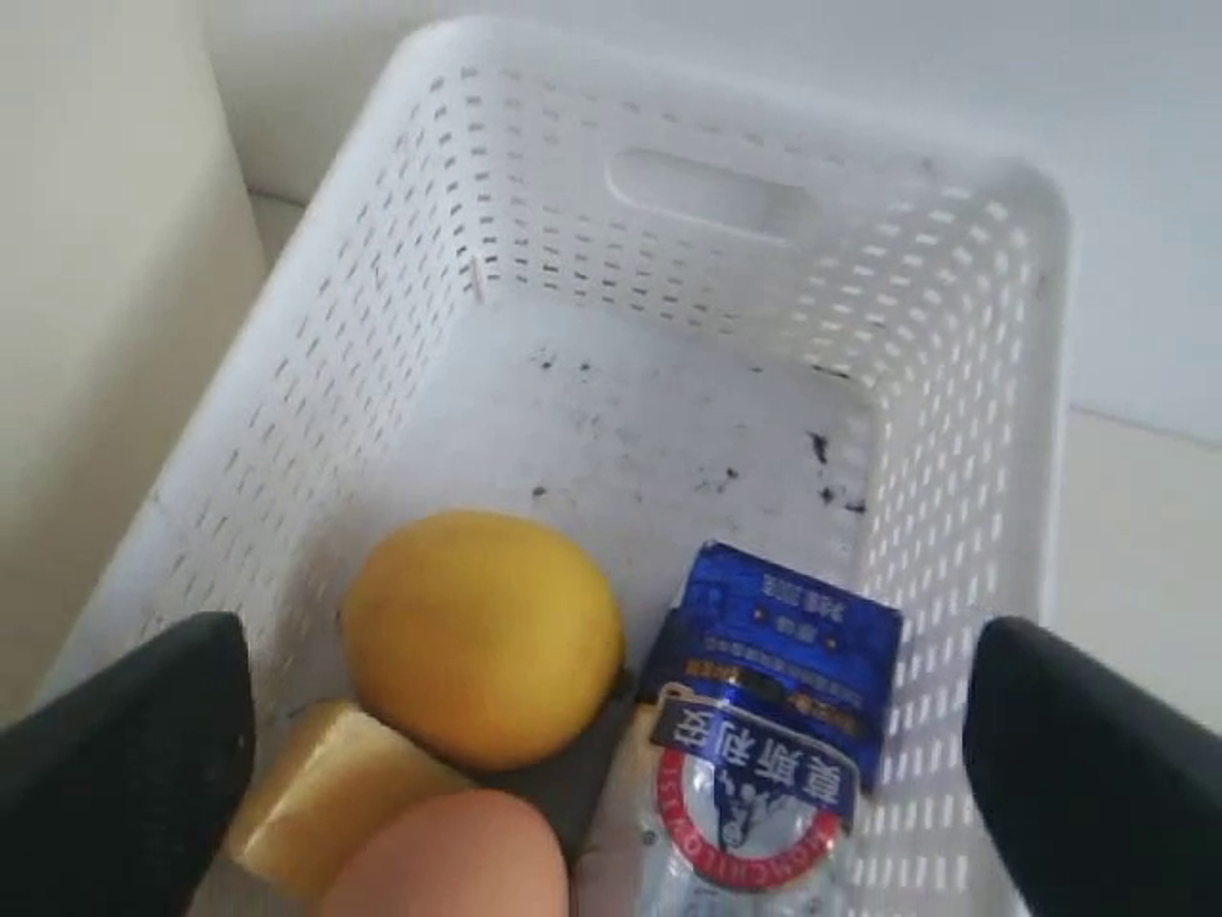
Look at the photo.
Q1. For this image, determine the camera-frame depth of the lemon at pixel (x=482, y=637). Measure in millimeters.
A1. 184 millimeters

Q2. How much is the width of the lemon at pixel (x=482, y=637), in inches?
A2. 2.3 inches

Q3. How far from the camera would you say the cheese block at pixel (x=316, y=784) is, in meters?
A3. 0.175 meters

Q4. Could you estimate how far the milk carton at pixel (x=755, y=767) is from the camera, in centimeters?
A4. 17.9 centimeters

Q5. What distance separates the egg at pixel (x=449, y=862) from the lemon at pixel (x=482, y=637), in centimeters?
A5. 4.0 centimeters

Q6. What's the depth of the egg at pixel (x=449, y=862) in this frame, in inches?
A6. 6.3 inches

